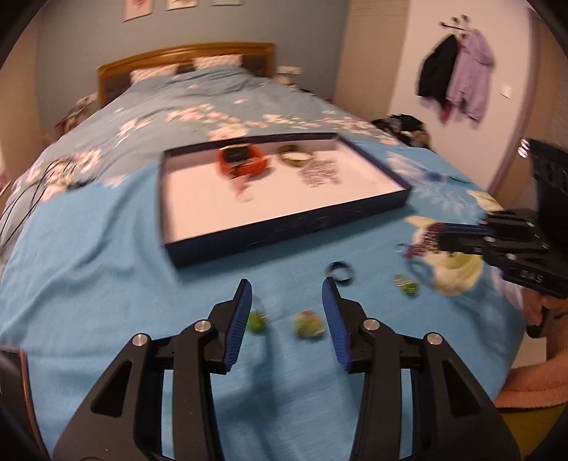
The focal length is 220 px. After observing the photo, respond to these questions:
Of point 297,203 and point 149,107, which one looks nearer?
point 297,203

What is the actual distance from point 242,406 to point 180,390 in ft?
0.262

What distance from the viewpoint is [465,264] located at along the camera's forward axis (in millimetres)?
200

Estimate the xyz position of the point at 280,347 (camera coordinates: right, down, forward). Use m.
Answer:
(-0.004, 0.079, 0.130)

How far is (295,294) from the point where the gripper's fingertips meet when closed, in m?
0.037

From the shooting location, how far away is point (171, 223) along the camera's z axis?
199 mm

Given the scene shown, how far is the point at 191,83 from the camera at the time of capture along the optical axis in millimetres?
1311

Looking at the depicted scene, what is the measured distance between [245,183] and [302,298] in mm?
160

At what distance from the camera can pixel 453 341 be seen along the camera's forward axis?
0.433 feet

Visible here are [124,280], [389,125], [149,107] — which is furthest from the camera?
[389,125]

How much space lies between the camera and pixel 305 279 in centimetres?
17.4

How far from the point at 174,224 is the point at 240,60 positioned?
2.103m

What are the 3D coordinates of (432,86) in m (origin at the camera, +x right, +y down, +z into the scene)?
(1.060, -1.036, 1.065)

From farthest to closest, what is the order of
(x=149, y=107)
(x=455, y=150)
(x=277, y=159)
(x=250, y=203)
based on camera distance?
(x=455, y=150), (x=149, y=107), (x=277, y=159), (x=250, y=203)

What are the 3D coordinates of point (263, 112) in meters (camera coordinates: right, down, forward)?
(-0.100, -0.510, 0.865)

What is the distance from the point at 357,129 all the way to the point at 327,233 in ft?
2.520

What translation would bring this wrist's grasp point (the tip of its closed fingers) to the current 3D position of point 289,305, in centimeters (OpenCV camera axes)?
(0.3, 2.2, 2.5)

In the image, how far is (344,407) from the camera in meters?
0.100

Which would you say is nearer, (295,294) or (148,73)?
(295,294)

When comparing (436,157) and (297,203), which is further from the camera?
(436,157)

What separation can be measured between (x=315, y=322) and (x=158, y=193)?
0.179 m

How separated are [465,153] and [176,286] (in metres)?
1.824

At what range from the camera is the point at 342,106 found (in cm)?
228.1

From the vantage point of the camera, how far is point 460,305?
0.160 m

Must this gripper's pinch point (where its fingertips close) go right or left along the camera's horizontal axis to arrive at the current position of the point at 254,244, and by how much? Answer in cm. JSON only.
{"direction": "left", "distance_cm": 2.7}

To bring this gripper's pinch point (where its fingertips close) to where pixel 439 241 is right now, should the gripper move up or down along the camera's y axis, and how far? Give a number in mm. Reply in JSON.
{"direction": "up", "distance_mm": 24}

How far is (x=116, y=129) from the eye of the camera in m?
0.598
